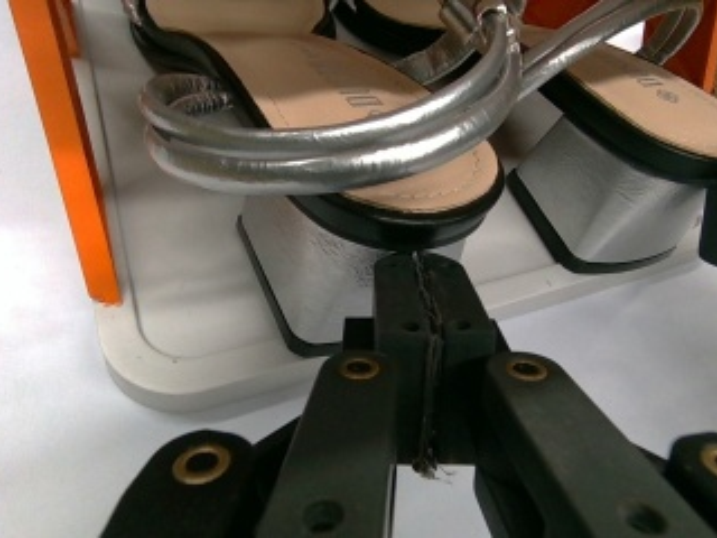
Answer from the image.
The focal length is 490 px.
- What's the camera's distance to the surface at (171, 355)? No need to be exact. Say it as you would aloud.
- One hundred twenty-five millimetres
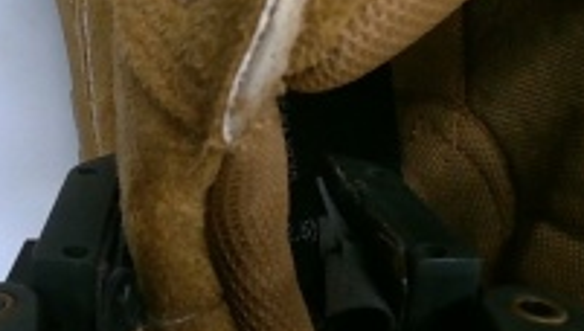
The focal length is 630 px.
- What's the camera's distance to the surface at (434, 146)? No need to be exact. Say it as you would aloud.
- One hundred forty-two millimetres
